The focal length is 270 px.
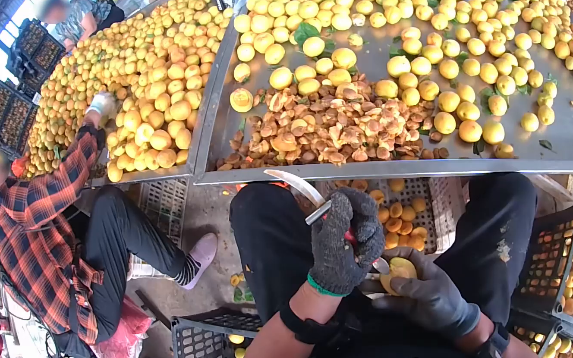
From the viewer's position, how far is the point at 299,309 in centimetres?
29.5

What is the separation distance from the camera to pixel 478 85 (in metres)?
0.469

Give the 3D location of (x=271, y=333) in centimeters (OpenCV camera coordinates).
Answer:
(-2.7, 19.8, 30.3)

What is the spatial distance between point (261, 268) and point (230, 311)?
0.579m

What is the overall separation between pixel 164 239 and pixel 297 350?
0.633 m

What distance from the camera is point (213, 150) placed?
0.595m

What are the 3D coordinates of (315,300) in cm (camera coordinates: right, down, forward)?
(3.0, 14.3, 28.9)

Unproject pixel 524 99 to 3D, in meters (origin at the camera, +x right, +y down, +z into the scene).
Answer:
(0.549, -0.204, 0.418)

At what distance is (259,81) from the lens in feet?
2.283

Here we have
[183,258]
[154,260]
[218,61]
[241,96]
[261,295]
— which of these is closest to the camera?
[261,295]

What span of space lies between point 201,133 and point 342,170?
1.072 ft

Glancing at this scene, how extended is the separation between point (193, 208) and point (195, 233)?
0.103 metres

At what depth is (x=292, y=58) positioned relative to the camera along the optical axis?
0.666 m

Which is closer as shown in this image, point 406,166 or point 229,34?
point 406,166

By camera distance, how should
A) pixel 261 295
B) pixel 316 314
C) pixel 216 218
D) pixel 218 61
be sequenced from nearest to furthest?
pixel 316 314
pixel 261 295
pixel 218 61
pixel 216 218

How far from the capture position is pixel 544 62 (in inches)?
16.60

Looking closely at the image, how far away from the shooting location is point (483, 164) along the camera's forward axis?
380mm

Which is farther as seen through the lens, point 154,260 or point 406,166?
point 154,260

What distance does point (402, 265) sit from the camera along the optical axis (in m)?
0.304

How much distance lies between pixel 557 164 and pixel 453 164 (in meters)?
0.252

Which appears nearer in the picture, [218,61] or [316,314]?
[316,314]

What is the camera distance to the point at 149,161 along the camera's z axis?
566 millimetres

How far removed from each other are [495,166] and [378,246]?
0.305m
